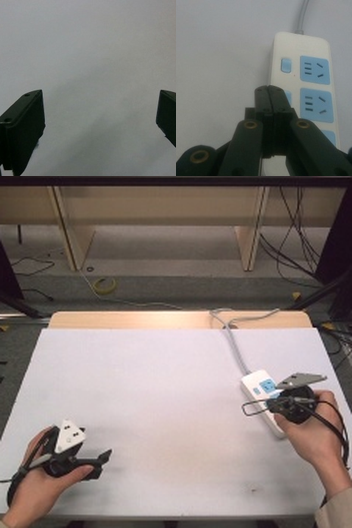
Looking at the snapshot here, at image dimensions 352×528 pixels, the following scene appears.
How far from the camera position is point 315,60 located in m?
0.190

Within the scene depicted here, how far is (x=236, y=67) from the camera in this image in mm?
204

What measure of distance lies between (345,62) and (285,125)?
0.195 meters

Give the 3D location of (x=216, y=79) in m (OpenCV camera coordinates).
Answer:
(-0.058, -0.010, 0.192)

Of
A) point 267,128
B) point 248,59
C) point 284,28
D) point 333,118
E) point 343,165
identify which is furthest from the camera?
point 284,28

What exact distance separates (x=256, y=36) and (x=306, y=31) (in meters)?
0.080

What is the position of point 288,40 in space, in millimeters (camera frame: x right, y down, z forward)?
(30, -59, 198)

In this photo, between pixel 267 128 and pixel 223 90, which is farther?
pixel 223 90

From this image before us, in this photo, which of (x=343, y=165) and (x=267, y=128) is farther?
(x=267, y=128)

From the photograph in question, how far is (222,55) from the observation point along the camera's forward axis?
0.207 metres

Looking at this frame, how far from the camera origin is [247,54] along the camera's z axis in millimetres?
214

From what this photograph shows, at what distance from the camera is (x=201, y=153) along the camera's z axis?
5.7cm

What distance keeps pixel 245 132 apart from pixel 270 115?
0.74 inches

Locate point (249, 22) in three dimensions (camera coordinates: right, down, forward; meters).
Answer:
(-0.022, -0.098, 0.237)

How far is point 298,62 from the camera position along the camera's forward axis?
18.6cm

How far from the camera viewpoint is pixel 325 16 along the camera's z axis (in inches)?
10.57

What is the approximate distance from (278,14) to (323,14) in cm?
7.7

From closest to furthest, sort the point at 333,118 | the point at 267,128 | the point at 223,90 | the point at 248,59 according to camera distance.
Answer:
the point at 267,128, the point at 333,118, the point at 223,90, the point at 248,59

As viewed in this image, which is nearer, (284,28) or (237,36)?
(237,36)

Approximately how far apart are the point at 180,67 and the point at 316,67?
0.163m

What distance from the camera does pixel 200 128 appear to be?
0.167 metres

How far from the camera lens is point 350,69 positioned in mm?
232
